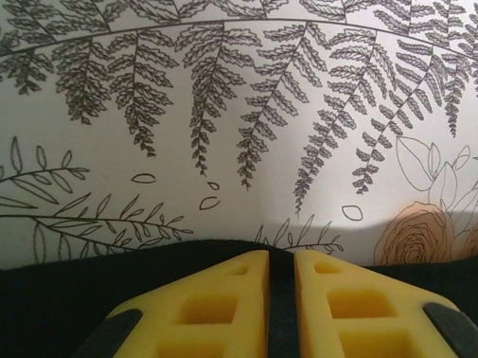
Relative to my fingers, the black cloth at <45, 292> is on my left.
